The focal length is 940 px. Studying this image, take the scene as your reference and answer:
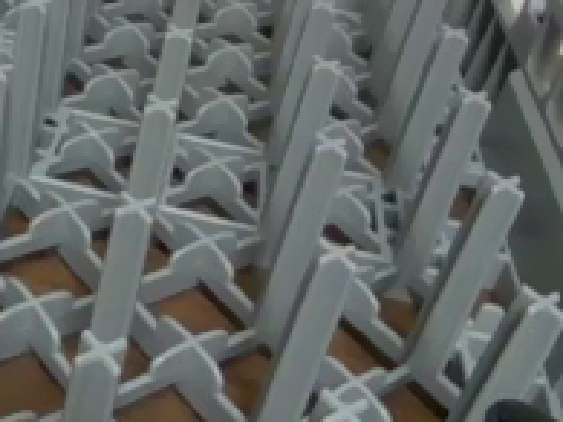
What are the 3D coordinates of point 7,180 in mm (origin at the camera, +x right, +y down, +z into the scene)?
(-108, -11, 358)

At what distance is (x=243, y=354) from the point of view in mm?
337

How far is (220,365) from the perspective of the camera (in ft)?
1.084

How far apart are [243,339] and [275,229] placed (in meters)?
0.056

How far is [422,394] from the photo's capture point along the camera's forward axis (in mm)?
346

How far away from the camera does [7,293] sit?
0.316m

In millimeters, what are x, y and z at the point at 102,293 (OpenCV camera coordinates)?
(-50, 23, 261)

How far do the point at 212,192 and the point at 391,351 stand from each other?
96 mm

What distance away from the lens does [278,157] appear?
415 millimetres

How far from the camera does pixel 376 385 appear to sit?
335 millimetres

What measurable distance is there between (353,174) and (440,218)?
0.194ft

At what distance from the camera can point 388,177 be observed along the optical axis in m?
0.433

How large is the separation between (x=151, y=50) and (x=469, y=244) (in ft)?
0.726

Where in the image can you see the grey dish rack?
[7, 171]

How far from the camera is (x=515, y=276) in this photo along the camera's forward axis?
0.393 metres
